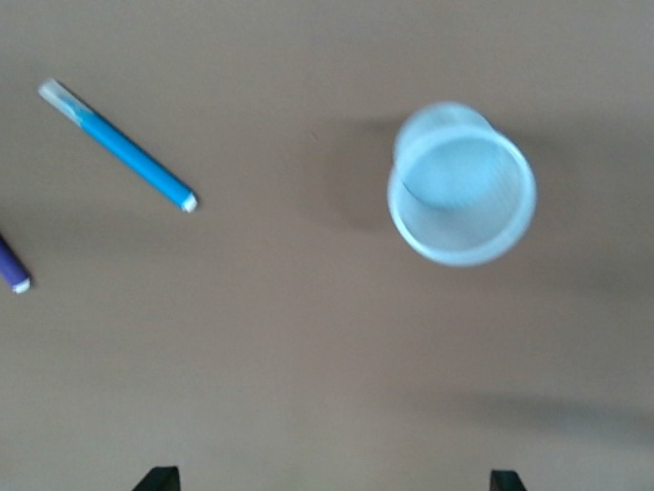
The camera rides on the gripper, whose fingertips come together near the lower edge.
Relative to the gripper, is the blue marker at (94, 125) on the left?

yes

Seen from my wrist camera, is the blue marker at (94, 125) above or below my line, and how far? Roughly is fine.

up 0.16 m

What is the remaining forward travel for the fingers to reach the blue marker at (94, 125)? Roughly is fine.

0.26 m

